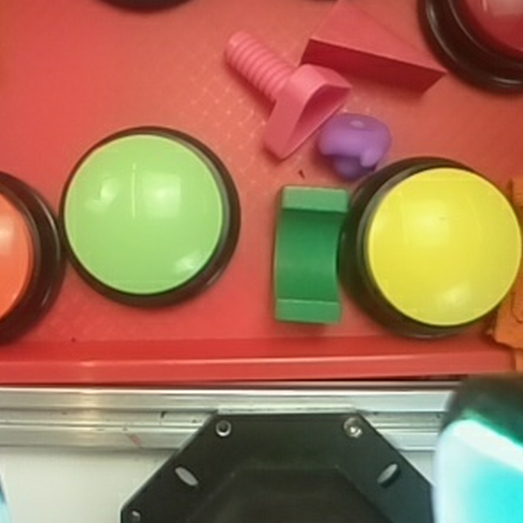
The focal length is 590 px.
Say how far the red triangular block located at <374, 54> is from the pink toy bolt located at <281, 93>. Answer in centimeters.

roughly 4.7 cm

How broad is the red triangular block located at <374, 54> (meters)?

roughly 0.027 m

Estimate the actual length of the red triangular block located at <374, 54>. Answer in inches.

roughly 2.3 in

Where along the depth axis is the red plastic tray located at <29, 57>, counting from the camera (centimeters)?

roughly 29.1 cm

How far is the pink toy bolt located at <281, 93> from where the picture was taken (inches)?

roughly 10.3 in

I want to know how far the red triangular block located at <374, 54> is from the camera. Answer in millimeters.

roughly 263 mm

